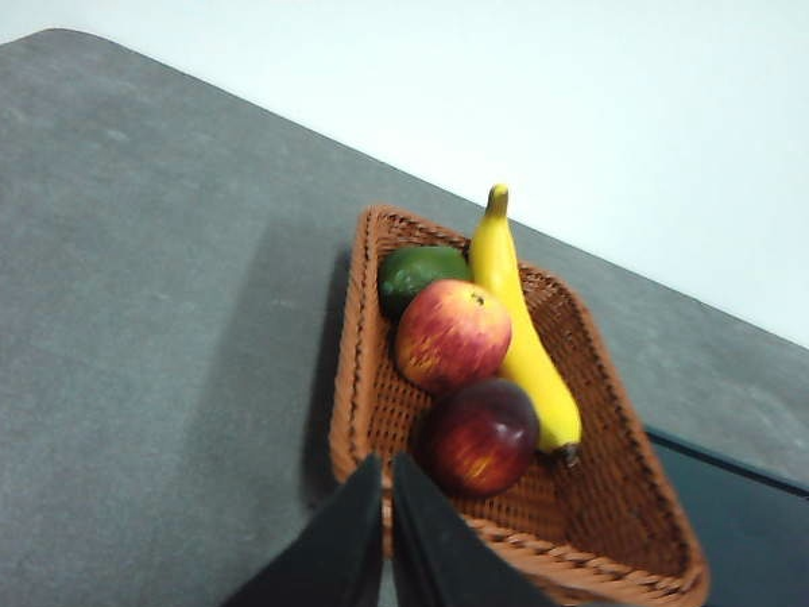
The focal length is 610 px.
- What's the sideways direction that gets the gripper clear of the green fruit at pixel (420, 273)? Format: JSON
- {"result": "left"}
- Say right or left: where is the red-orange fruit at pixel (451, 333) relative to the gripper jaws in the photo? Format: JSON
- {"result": "right"}
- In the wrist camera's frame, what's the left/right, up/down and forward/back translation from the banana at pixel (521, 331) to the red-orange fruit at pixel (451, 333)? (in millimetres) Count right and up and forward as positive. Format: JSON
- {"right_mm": -55, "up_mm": -1, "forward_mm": -65}
